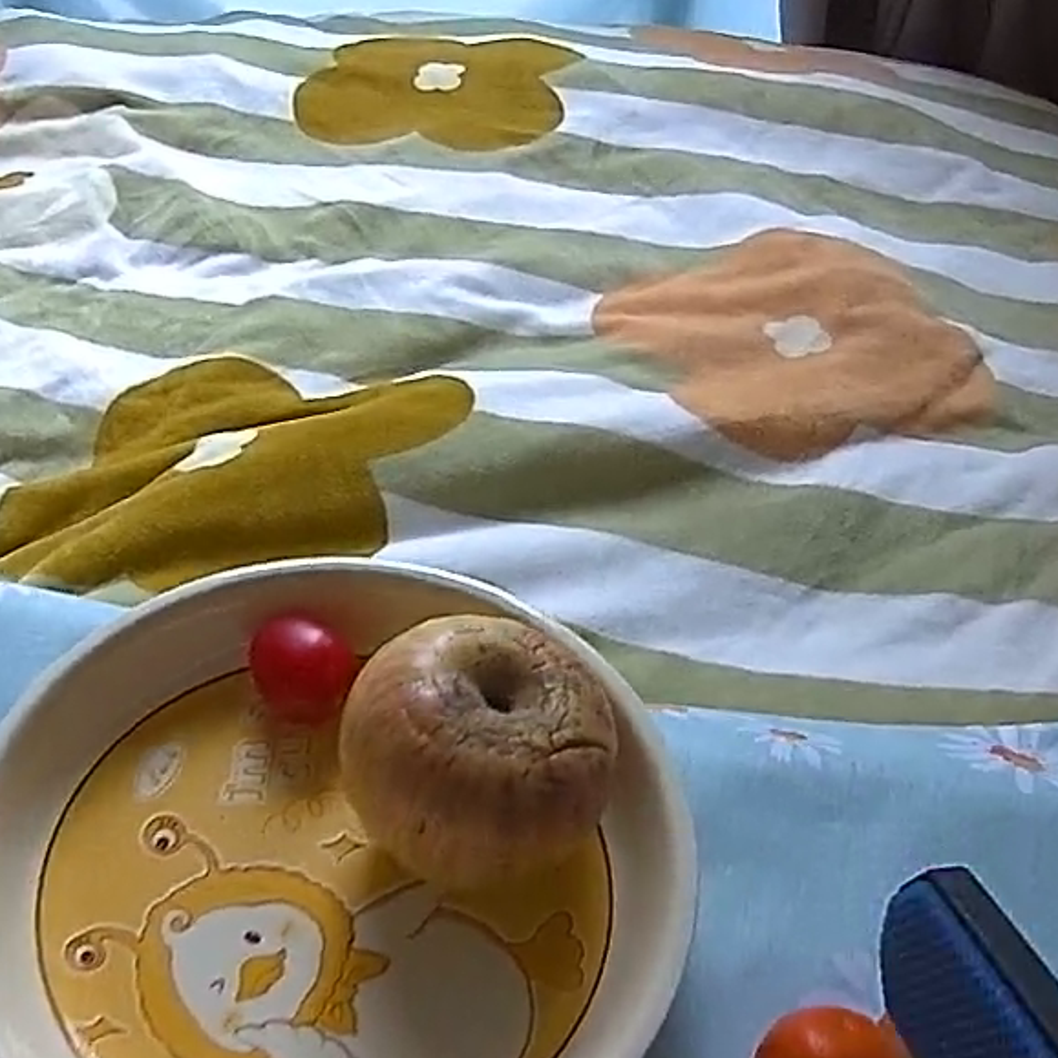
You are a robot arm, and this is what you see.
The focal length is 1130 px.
1. Placing a thin print of this photo face down on a lightbox and looking down through the paper, which side would the red cherry tomato at <300, 662> appear on: left or right? Answer in JSON.
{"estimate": "right"}
2. If the brown apple stays put and the red cherry tomato at <300, 662> is nudged so they separate, which way is the red cherry tomato at <300, 662> nudged, right or left, as the camera sees it? Answer in JSON.
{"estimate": "left"}
